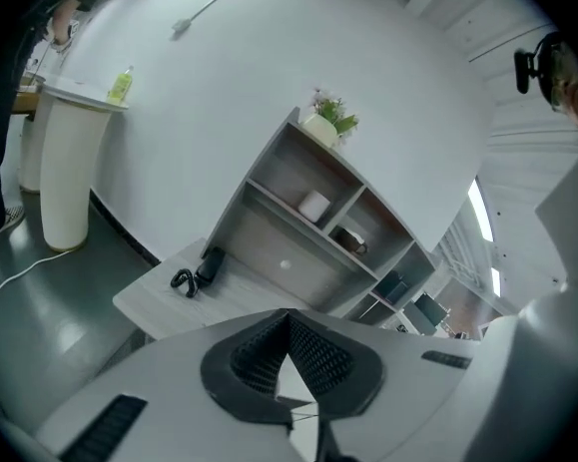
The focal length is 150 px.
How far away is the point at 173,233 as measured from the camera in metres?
0.653

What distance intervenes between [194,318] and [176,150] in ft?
2.350

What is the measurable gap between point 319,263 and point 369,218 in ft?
0.974

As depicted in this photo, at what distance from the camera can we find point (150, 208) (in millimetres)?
626

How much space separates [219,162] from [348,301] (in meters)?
0.820

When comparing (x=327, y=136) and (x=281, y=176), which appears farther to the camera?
(x=281, y=176)

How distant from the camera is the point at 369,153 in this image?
21.53 inches

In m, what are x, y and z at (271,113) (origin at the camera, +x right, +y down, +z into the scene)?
(-0.070, -0.477, 0.518)

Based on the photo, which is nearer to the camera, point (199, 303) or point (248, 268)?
point (199, 303)

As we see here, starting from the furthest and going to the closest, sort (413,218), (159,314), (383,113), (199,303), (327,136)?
(413,218) > (383,113) > (327,136) > (199,303) > (159,314)

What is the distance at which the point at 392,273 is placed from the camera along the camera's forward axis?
0.665m

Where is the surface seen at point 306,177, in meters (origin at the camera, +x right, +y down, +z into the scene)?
(0.070, -0.209, 0.562)

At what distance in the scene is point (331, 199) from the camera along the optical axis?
0.583 meters

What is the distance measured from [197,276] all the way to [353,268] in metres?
0.626

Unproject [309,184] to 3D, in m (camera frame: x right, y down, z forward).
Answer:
(0.082, -0.183, 0.569)

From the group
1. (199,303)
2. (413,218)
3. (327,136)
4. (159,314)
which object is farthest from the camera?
(413,218)

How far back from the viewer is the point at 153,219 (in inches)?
25.18

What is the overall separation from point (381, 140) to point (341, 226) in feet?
1.362

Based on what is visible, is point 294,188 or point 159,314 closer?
point 159,314

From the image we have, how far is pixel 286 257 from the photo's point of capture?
0.654 m

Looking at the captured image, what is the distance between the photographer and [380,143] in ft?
1.753

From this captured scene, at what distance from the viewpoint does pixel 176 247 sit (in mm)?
671

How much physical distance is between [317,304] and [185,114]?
1.150m
